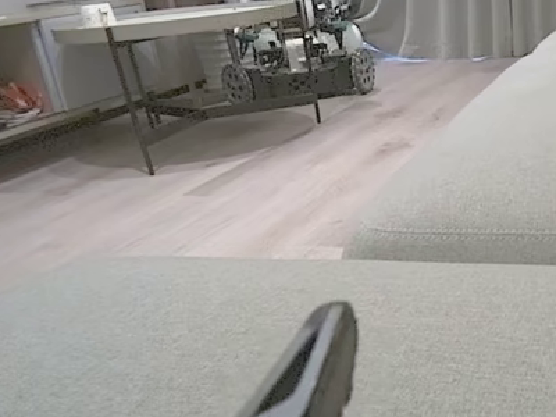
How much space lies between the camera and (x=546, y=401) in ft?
1.027

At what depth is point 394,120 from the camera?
268.6 centimetres

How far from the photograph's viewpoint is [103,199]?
2251 mm

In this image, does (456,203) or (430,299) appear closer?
(430,299)

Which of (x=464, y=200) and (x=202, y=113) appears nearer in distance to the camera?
(x=464, y=200)

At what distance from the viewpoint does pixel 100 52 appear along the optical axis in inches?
115.64

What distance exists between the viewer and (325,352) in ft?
0.311

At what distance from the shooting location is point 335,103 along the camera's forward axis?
10.383 feet

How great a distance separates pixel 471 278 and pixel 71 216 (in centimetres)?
179.4

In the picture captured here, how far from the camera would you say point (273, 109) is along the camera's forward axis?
9.867ft

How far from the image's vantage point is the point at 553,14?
141.56 inches

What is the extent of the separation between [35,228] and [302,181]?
714 mm

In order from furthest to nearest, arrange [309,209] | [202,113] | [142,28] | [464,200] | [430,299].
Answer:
[202,113]
[142,28]
[309,209]
[464,200]
[430,299]

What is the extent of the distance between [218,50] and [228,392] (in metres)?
3.603

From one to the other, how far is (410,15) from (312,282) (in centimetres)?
378.8

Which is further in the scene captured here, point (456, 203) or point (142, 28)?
point (142, 28)

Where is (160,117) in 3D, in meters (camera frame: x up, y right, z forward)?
(0.387, -0.479, 3.268)

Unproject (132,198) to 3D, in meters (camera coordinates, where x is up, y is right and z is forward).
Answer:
(0.025, -0.402, 2.202)

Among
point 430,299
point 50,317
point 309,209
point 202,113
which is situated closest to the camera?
point 430,299

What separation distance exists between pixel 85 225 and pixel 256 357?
1.689 m

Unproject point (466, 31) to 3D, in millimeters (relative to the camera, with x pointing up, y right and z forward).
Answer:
(1027, 1057, 3890)

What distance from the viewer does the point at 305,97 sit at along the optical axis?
2.998m

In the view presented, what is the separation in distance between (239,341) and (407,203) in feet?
1.118
